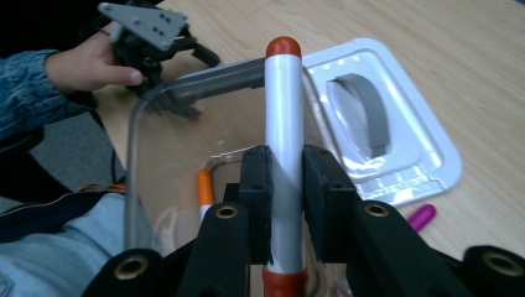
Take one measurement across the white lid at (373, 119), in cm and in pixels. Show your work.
Actual size ≈ 23.5 cm
Endpoints: (328, 48), (423, 197)
Size in pixels = √((423 − 328)² + (197 − 48)²) = 177 px
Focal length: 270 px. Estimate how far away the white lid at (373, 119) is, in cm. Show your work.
Depth = focal length × actual size / size in pixels = 270 × 23.5 / 177 = 35.8 cm
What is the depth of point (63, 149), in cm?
118.8
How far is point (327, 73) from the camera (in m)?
0.376
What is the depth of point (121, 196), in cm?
41.2
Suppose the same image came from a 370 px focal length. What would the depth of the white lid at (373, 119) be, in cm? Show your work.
Depth = focal length × actual size / size in pixels = 370 × 23.5 / 177 = 49.1 cm
